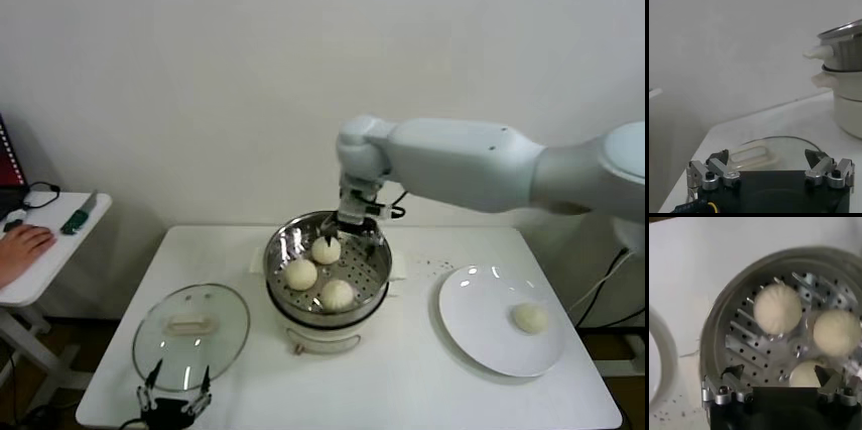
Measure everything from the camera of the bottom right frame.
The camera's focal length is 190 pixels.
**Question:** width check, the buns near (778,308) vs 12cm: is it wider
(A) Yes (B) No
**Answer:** B

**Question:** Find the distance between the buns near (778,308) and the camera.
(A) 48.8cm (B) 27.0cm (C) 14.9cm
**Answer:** B

